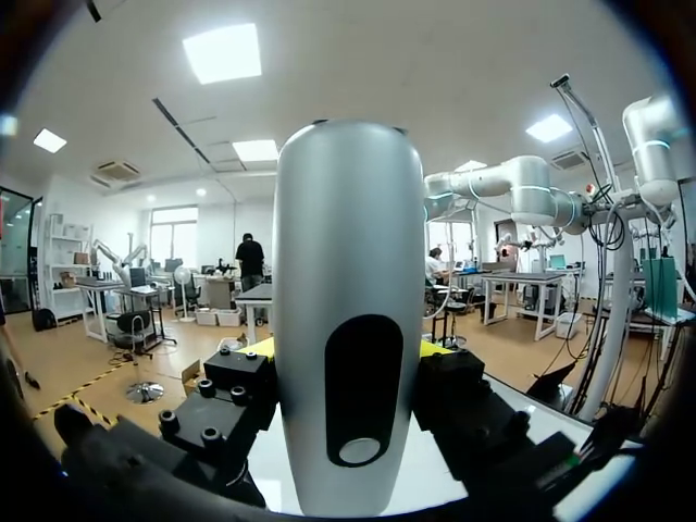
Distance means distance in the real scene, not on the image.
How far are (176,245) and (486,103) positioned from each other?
6.492 m

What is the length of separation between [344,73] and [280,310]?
2156 millimetres

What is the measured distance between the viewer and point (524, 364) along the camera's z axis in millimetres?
1496

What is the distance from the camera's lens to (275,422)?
0.312 m

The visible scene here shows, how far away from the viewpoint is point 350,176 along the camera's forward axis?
71mm

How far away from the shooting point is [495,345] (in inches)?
83.65

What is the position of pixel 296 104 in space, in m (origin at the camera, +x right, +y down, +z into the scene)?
(-0.521, -1.534, 1.968)

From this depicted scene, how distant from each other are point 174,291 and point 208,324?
122.4cm

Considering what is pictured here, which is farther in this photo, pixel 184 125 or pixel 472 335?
pixel 472 335

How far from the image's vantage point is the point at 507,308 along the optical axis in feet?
9.938

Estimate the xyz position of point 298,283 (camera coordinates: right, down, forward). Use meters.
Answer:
(-0.015, 0.009, 0.072)

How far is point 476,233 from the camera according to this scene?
4.623 m

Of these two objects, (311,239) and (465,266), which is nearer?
(311,239)

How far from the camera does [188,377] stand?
1.090 m

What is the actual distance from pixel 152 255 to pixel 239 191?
3071 mm

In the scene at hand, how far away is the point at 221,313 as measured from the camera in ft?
10.539

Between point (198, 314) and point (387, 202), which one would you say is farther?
point (198, 314)

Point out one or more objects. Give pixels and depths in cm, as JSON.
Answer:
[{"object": "probe", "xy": [348, 327], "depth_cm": 6.7}]
